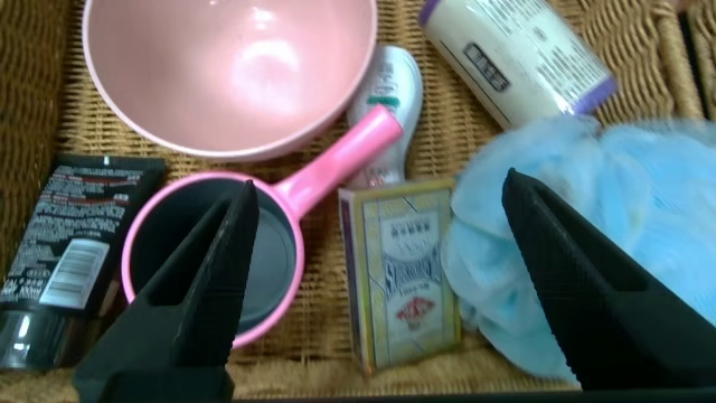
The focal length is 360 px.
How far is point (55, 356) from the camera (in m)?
0.186
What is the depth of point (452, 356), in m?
0.191
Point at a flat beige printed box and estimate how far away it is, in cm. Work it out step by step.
Pixel: (408, 274)
Edge pixels: (395, 185), (411, 360)
Size in pixels = √((411 − 395)² + (360 − 185)²) = 176 px
True size ≈ 9.3 cm
Depth = focal length × true size ÷ size in pixels = 360 × 9.3 ÷ 176 = 19.0 cm
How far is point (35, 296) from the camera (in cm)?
18.8
